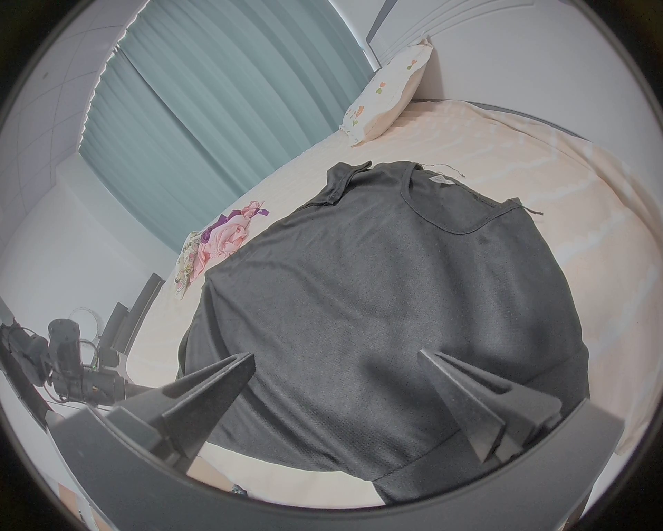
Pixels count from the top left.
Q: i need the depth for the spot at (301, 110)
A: 1128 millimetres
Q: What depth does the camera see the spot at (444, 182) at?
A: 209 millimetres
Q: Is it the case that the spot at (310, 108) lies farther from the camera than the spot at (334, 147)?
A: yes
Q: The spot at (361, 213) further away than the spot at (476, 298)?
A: yes
